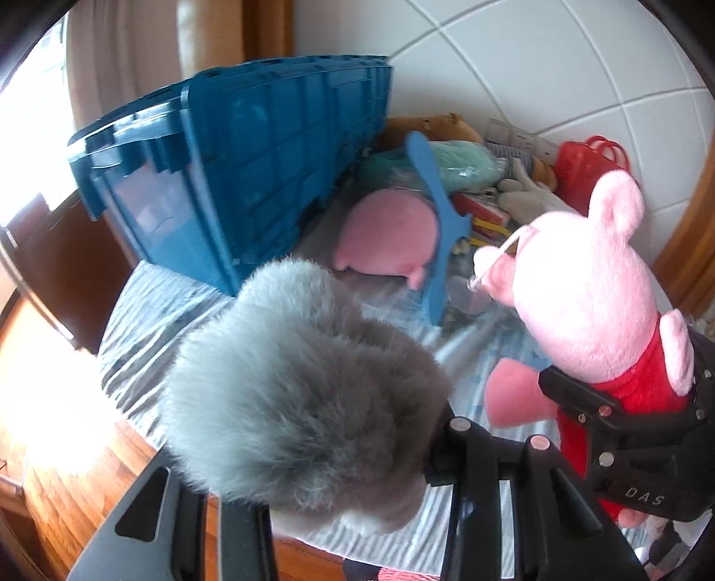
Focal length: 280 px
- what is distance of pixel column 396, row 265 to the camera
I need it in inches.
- 14.4 in
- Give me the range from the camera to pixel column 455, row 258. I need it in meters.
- 0.452 m
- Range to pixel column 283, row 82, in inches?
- 7.7 in
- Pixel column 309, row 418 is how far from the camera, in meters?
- 0.063 m
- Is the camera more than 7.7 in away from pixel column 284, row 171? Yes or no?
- yes
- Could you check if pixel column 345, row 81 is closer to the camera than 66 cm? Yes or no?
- yes
